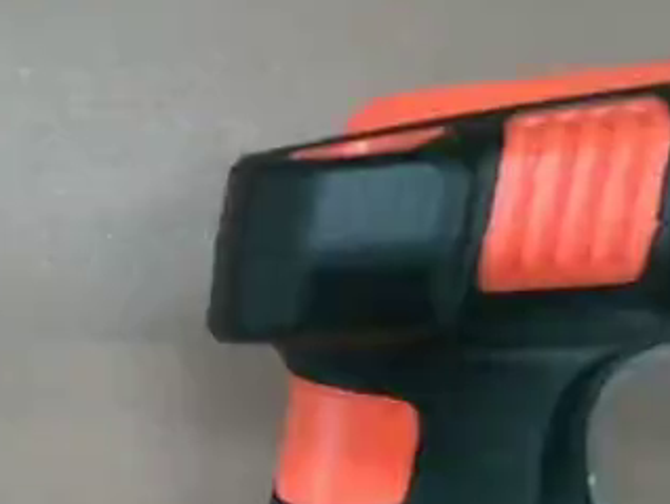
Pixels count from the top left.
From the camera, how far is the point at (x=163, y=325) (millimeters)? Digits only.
168

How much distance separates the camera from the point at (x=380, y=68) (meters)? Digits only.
0.167

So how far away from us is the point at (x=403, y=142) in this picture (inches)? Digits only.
4.2

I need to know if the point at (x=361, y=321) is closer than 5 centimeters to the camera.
No.

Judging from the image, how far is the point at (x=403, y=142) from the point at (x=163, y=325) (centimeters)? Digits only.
8.1

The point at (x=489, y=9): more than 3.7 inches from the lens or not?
Yes.

